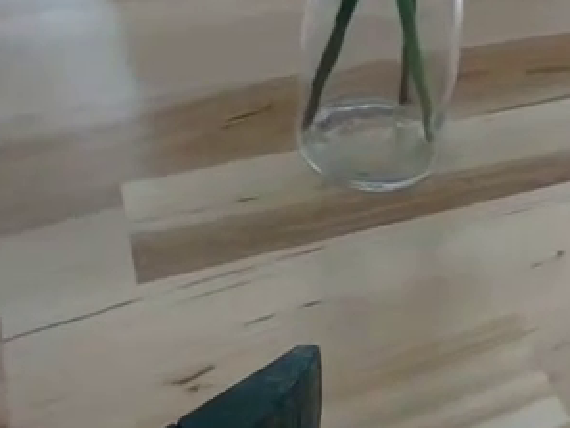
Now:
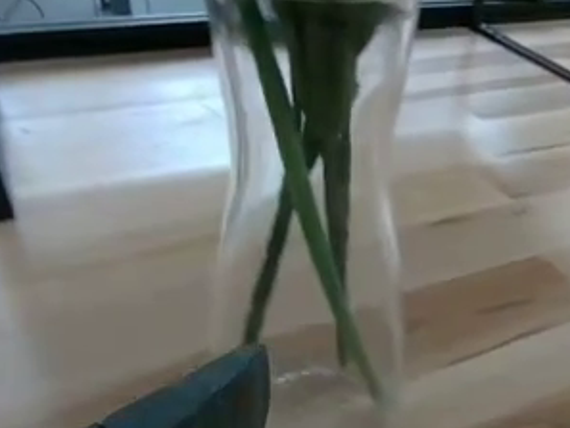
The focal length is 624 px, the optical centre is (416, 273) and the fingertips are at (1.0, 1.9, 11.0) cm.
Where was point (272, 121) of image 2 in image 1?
out of view
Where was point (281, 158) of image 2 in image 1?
out of view
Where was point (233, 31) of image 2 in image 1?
out of view
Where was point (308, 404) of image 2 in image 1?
[372, 118]
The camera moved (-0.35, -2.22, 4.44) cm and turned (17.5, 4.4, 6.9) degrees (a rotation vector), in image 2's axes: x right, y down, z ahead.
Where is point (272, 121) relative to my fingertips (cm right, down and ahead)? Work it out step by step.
Same point in image 1: out of view, so can't triangulate
Depth: about 13.3 cm
Right of the camera = (x - centre x) * depth / focal length = (272 - 416) * 13.3 / 624 = -3.1 cm
Down from the camera = (y - centre y) * depth / focal length = (121 - 273) * 13.3 / 624 = -3.2 cm
From the fingertips = (right, down, depth) - fingertips = (-3.1, -3.2, 13.3) - (1.0, 1.9, 11.0) = (-4.1, -5.1, 2.3) cm
Between the fingers? no
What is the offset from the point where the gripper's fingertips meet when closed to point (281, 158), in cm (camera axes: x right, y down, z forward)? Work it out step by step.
Same point in image 1: out of view, so can't triangulate
Depth: about 14.0 cm
Right of the camera = (x - centre x) * depth / focal length = (281 - 416) * 14.0 / 624 = -3.0 cm
Down from the camera = (y - centre y) * depth / focal length = (158 - 273) * 14.0 / 624 = -2.6 cm
From the fingertips = (right, down, depth) - fingertips = (-3.0, -2.6, 14.0) - (1.0, 1.9, 11.0) = (-4.0, -4.5, 3.0) cm
Between the fingers? no
